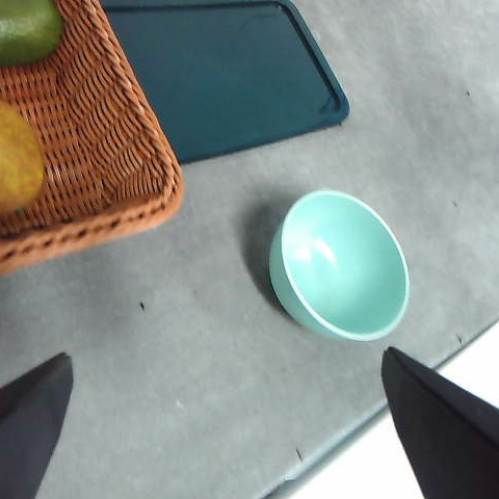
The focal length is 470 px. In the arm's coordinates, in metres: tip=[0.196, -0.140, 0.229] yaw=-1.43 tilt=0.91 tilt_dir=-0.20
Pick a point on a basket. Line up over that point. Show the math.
Basket: at (112, 125)
Spot straight below the gripper: (98, 441)
Gap right in the image ≈ -0.025 m (as if seen from straight overhead; perspective puts the point's pixel right of the landing spot)
Gap up in the image ≈ 0.202 m
Image right, in the arm's axes = (cos(yaw), sin(yaw)) = (cos(-1.43), sin(-1.43)) = (0.140, -0.990)
Image up, in the arm's axes = (-sin(yaw), cos(yaw)) = (0.990, 0.140)
Move = gap right × image right + gap up × image up = -0.025 × (0.140, -0.990) + 0.202 × (0.990, 0.140) = (0.196, 0.053) m
New position = tip + move = (0.196, -0.140) + (0.196, 0.053) = (0.392, -0.087) m
Length of the move = √(0.196² + 0.053²) = 0.203 m
Already lined up (within 0.02 m)? 0.203 ≥ 0.02, so no
